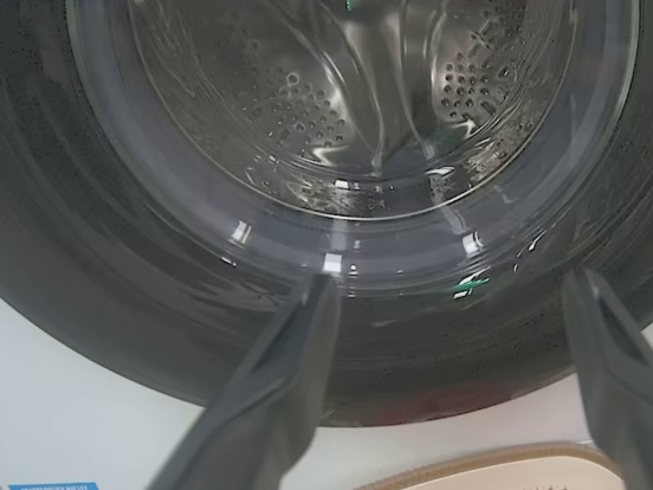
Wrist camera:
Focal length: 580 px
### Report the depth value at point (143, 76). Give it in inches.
13.7in

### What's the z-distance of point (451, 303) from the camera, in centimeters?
38.8cm

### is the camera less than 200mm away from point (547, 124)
No

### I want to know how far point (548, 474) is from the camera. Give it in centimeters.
46.8cm

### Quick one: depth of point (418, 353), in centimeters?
39.0cm

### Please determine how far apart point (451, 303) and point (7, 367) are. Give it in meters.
0.300m

